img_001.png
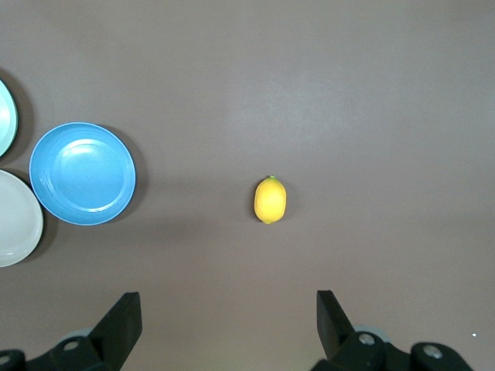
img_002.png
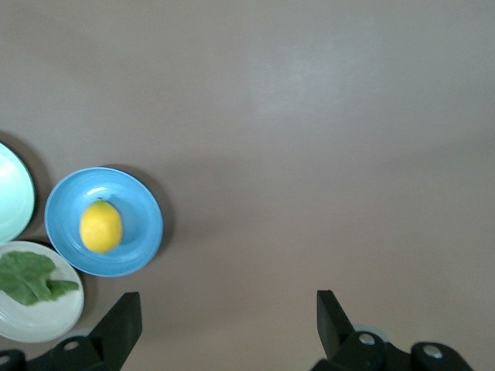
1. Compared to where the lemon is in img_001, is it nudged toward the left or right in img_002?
Left
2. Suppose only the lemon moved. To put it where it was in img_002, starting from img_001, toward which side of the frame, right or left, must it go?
Left
